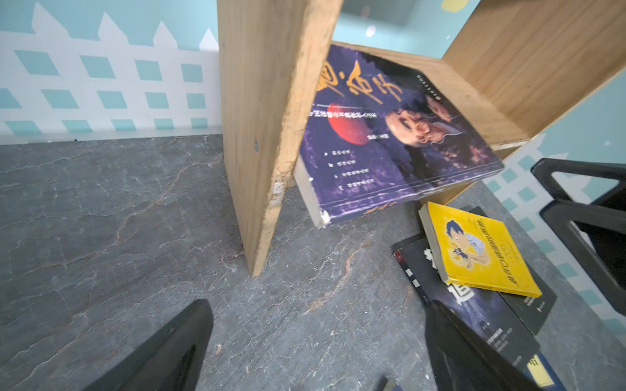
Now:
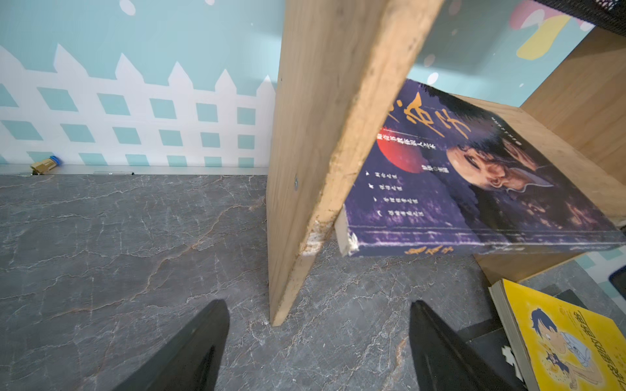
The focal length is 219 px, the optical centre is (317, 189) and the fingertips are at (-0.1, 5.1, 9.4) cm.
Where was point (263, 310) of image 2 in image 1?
[232, 246]
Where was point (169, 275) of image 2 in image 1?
[138, 228]
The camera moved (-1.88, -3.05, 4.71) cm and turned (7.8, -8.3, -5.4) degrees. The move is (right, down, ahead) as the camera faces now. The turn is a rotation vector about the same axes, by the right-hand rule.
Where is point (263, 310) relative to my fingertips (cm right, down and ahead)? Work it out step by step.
In image 1: (232, 246)
Lens distortion: small, but non-square pixels can throw off triangulation
Depth by eye ≈ 27.6 cm
Right of the camera ≈ -6.8 cm
Down from the camera ≈ 14.4 cm
From the fingertips = (right, down, depth) − fingertips = (-6.8, 14.4, 27.6) − (-0.1, 5.1, 9.4) = (-6.7, 9.3, 18.2) cm
Between the fingers? no
